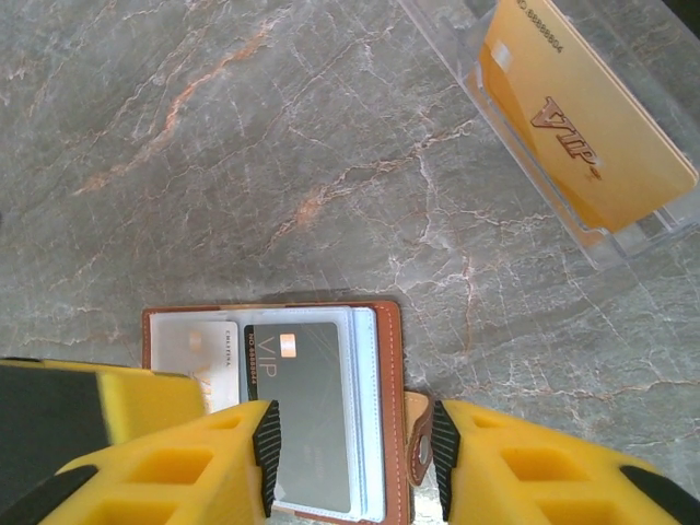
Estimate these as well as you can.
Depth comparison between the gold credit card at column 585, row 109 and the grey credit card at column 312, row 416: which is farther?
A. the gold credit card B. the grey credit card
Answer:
B. the grey credit card
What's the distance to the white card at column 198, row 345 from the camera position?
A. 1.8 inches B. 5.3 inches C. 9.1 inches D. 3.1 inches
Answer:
C. 9.1 inches
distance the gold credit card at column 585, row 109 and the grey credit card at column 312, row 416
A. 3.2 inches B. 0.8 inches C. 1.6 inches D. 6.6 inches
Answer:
D. 6.6 inches
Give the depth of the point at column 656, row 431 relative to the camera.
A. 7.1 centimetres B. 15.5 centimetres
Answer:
B. 15.5 centimetres
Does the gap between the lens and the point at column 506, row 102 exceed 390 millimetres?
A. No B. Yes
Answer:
A. No
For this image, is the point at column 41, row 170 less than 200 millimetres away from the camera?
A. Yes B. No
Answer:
B. No
